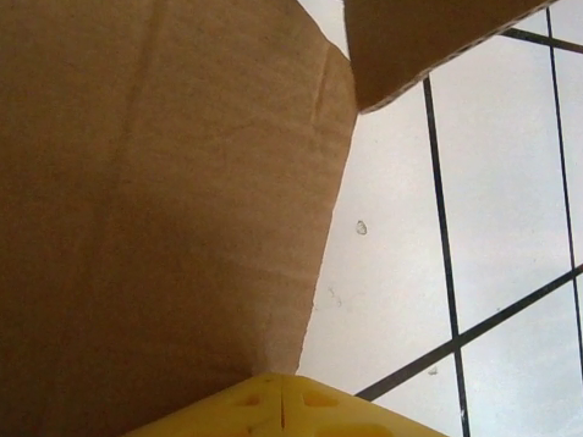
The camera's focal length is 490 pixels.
- Along the viewing direction, how far away is the box panel at (65, 172)?
(1) 0.07 metres
(2) 0.05 metres
- 1
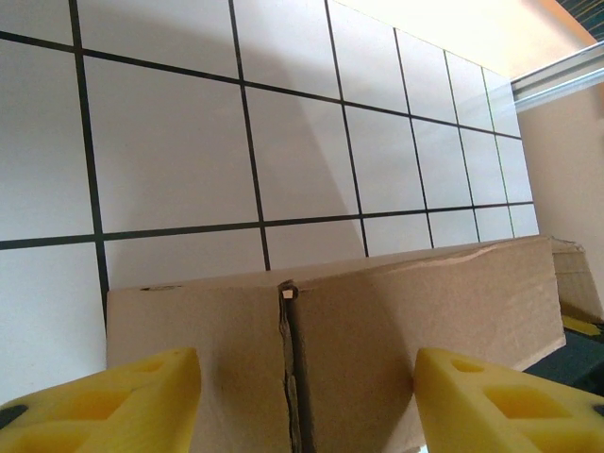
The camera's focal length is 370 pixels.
- Along the viewing direction, how far away is the surface at (327, 258)?
(1) 0.19 metres
(2) 0.29 metres
- 2
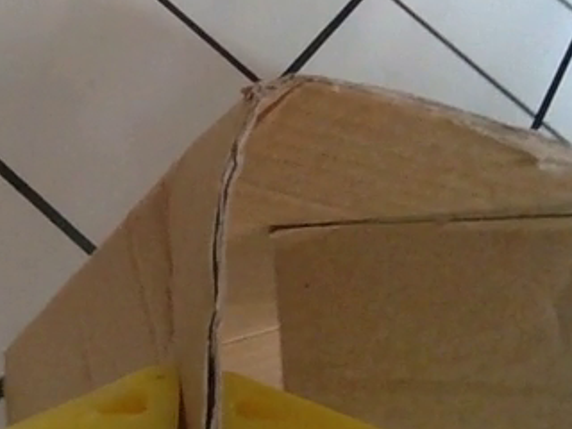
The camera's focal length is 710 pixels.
- Along the viewing direction, how far away is the surface at (213, 374)?
(1) 0.11 metres
(2) 0.08 metres
- 2
